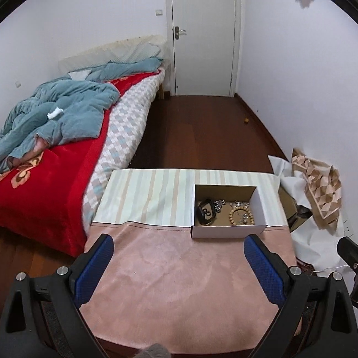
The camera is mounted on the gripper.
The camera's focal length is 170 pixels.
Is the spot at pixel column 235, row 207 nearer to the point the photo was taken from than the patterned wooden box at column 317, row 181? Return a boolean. true
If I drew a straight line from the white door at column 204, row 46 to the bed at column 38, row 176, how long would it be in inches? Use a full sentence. Between the white door at column 204, row 46 and the bed at column 38, row 176, the distance is 89.5 inches.
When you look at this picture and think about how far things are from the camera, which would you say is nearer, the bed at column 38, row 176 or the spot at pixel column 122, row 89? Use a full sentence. Out of the bed at column 38, row 176 and the spot at pixel column 122, row 89, closest to the camera is the bed at column 38, row 176.
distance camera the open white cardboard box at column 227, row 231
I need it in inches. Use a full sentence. Looking through the camera, the open white cardboard box at column 227, row 231 is about 14.5 inches away.
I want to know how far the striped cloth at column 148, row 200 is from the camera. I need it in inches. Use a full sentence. The striped cloth at column 148, row 200 lies at roughly 19.0 inches from the camera.
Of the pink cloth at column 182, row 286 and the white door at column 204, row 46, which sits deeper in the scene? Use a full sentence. Of the pair the pink cloth at column 182, row 286 and the white door at column 204, row 46, the one farther out is the white door.
